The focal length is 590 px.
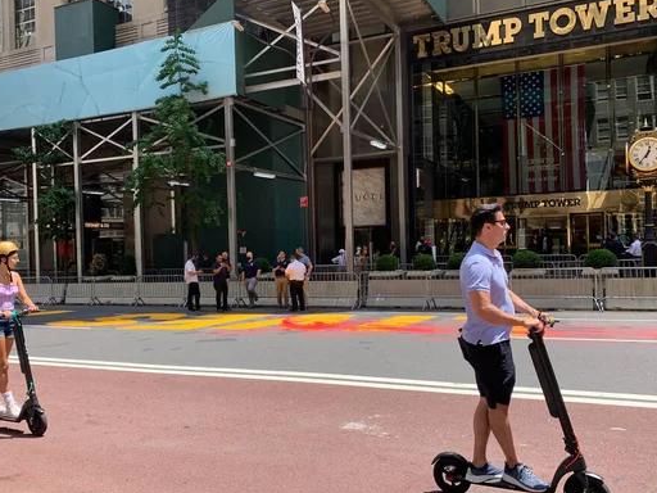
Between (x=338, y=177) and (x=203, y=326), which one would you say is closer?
(x=203, y=326)

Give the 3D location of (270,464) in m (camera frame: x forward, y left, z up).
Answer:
(4.73, 0.47, -1.75)

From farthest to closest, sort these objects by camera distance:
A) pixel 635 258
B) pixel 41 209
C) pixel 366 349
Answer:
pixel 41 209, pixel 635 258, pixel 366 349

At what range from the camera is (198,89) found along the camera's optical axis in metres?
21.9

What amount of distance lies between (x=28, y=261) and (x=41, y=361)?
30028mm

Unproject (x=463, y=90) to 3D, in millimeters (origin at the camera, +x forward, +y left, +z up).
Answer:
(27402, -6273, 7230)

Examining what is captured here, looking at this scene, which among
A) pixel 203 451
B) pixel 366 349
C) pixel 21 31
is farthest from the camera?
pixel 21 31

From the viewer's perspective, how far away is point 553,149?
25.7 metres

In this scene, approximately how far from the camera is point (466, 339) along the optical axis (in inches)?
153

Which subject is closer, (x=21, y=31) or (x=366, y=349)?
(x=366, y=349)

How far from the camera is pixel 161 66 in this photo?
22.6 metres

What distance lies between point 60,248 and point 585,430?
3040 centimetres

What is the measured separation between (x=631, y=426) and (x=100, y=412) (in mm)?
5462

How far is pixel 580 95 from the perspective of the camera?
82.9ft

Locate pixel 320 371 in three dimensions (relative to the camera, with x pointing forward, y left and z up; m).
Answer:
(8.30, 0.12, -1.77)

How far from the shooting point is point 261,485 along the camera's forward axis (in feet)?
14.1

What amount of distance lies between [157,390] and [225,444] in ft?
8.50

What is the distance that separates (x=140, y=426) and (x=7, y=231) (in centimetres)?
3896

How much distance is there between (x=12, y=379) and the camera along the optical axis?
8641 millimetres

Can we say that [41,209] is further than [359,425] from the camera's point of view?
Yes

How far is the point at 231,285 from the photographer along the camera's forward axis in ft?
66.2

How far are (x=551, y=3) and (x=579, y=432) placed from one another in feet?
71.7

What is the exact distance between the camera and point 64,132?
25.7 m
